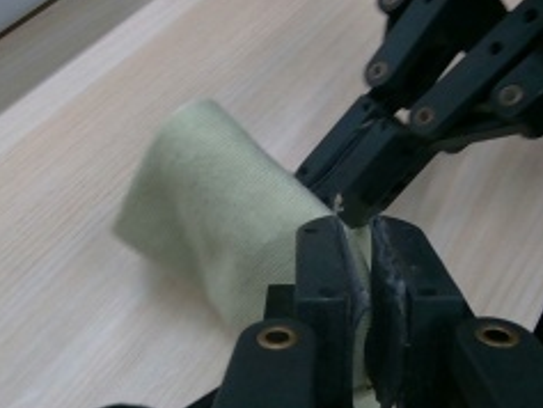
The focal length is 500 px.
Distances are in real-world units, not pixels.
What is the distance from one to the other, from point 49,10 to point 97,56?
3.7cm

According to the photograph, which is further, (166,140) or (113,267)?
(113,267)

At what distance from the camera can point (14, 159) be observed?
0.633ft

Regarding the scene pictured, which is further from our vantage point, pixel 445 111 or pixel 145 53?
pixel 145 53

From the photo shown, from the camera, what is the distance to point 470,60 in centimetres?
12.2

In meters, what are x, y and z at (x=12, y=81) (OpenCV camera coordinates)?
(-0.104, -0.049, 0.212)

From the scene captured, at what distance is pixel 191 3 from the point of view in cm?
23.8

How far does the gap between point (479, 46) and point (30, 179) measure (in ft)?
0.52

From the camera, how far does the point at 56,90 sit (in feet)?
0.69

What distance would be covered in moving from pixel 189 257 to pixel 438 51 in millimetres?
91

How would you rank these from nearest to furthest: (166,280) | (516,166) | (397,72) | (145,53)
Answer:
(397,72) → (166,280) → (516,166) → (145,53)

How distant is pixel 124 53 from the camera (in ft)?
0.72

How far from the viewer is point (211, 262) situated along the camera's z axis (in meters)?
0.11

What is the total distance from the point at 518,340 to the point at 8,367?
0.15 m

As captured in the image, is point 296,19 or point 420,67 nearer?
point 420,67

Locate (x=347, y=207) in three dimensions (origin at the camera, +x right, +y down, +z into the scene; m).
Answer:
(0.022, 0.001, 0.145)

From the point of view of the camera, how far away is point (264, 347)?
6.1 centimetres

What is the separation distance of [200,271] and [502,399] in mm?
83

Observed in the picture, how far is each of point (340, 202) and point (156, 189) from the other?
0.175 ft

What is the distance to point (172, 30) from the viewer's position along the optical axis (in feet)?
0.75

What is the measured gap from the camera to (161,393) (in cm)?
14.9

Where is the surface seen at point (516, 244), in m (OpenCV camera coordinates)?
(0.089, 0.015, 0.173)

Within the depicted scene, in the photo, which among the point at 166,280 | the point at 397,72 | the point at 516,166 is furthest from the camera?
the point at 516,166
